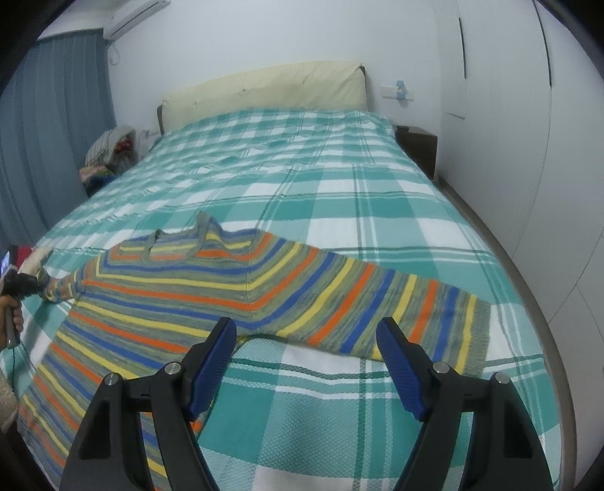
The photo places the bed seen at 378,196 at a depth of 41.0 cm.
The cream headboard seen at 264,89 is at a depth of 127.4 cm.
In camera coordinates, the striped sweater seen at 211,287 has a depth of 28.4 cm.
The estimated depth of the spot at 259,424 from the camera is 15.5 cm.
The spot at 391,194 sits 41.2 cm from the camera.
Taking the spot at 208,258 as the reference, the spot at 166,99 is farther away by 106.6 cm.
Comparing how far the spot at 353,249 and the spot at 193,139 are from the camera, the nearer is the spot at 353,249.
